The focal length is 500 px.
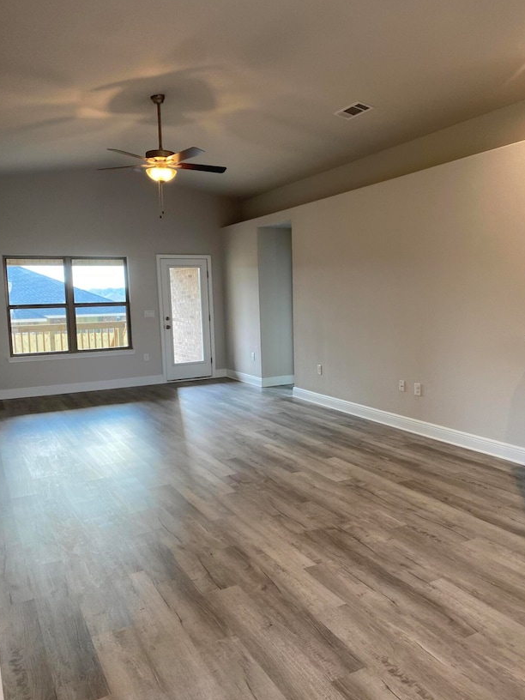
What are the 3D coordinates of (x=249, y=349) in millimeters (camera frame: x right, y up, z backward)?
(-210, 5, -7981)

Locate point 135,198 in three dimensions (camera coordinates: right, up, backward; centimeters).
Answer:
(-198, 236, -787)

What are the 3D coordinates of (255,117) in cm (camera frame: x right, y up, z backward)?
(-7, 229, -497)

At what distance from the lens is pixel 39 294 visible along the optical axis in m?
7.36

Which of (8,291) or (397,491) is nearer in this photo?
(397,491)

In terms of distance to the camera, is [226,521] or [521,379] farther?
[521,379]

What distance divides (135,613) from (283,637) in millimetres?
680

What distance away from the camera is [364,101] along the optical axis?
4.40 metres

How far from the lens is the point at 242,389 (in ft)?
25.0

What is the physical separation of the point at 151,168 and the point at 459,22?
2641mm

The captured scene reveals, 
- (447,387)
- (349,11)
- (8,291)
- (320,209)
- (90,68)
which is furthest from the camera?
(8,291)

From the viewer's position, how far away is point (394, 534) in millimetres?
2895

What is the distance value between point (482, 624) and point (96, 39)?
13.2 ft

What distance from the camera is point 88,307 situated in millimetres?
7691

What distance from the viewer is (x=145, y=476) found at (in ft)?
13.0

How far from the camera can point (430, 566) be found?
2.53 meters

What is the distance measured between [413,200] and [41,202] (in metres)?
5.23

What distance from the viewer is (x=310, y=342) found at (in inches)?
255

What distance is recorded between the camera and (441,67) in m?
3.72

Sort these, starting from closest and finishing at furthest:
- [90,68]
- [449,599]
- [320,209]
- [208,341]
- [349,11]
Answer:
[449,599] → [349,11] → [90,68] → [320,209] → [208,341]

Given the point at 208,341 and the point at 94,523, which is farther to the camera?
the point at 208,341

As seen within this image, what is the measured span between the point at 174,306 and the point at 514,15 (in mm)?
6203

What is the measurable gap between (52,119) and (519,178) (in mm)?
4224
